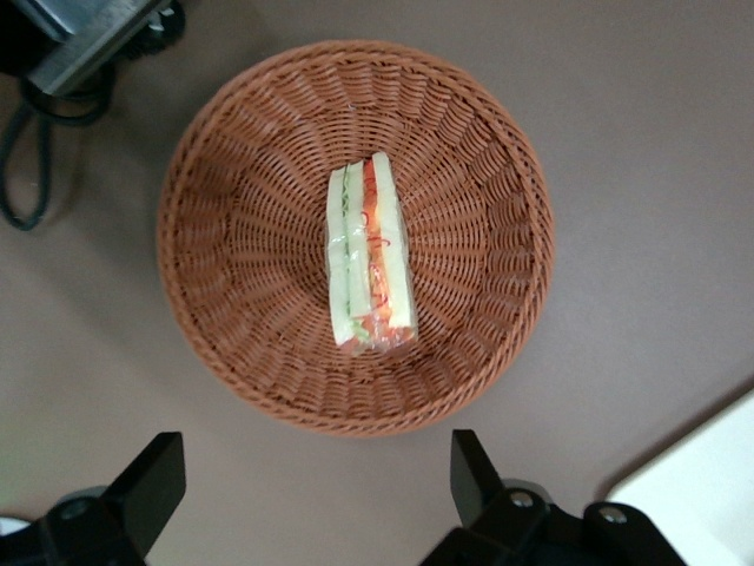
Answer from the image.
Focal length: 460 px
i wonder if the reddish-brown wicker basket is wider than 550 millimeters Answer: No
